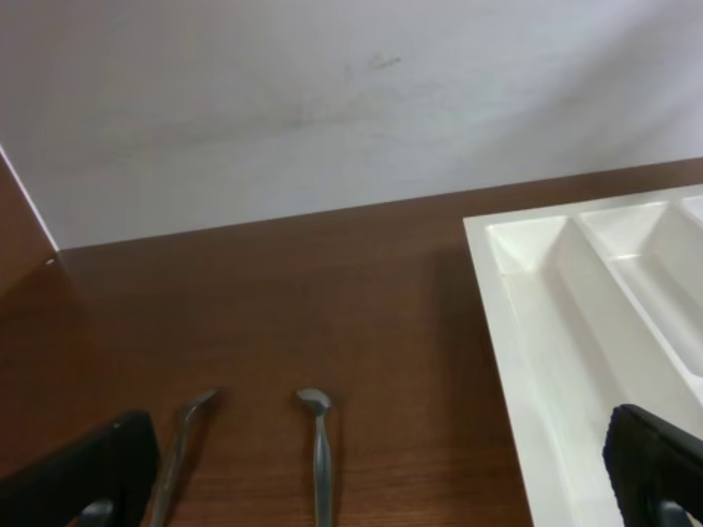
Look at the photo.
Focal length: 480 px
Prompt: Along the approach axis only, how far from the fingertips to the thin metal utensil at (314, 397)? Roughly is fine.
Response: 19 cm

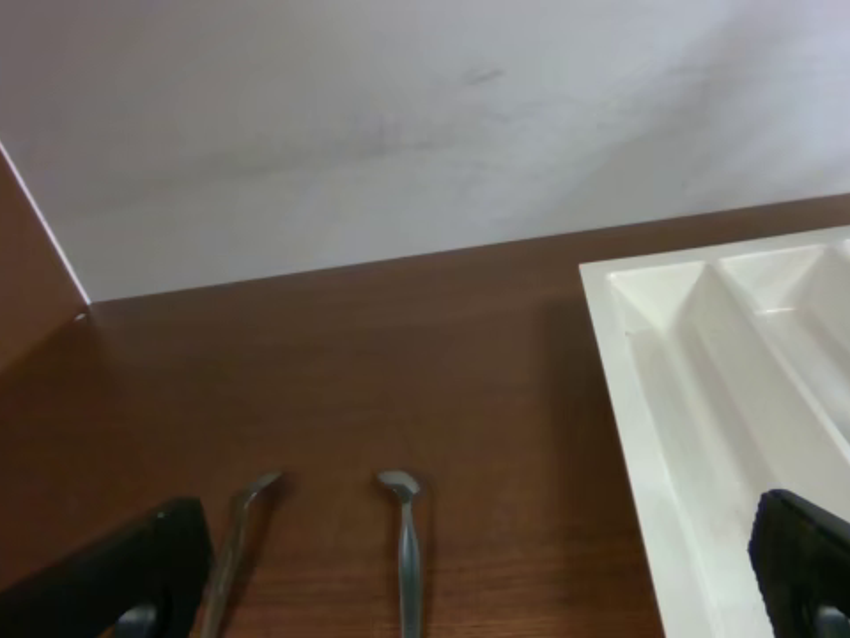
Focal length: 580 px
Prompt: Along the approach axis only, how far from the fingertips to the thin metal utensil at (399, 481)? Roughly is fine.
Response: 19 cm

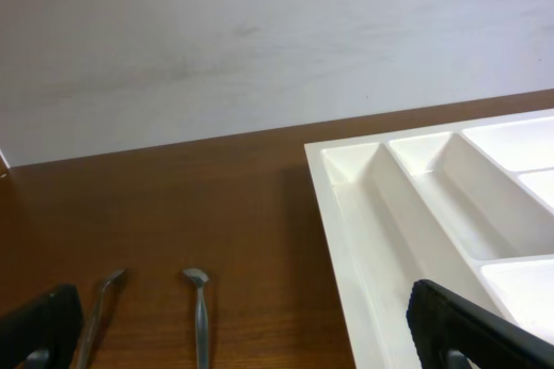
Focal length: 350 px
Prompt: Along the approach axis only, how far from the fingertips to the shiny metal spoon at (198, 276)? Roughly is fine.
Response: 19 cm

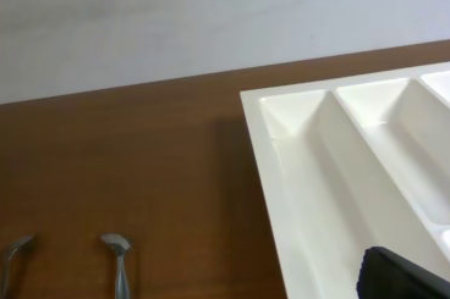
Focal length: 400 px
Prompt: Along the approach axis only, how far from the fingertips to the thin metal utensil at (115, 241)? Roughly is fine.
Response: 19 cm

